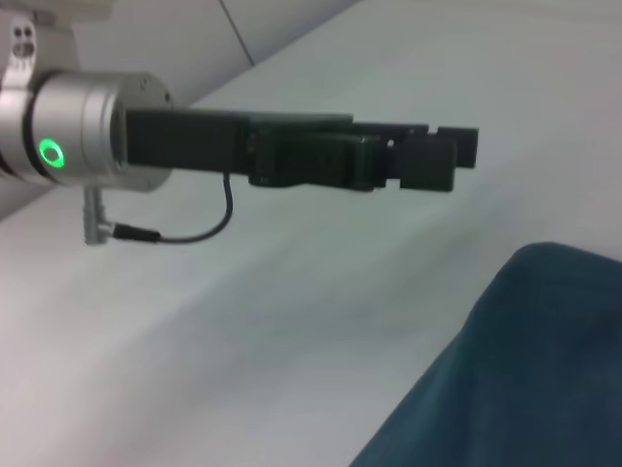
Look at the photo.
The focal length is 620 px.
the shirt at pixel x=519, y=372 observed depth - 27 cm.
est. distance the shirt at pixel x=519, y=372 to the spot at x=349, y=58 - 45 cm.
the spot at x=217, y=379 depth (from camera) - 36 cm.
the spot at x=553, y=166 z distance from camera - 37 cm.
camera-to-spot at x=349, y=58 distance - 65 cm.
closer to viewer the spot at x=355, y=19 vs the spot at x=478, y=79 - The spot at x=478, y=79.
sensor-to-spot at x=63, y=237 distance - 60 cm.
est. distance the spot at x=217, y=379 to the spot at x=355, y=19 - 51 cm.
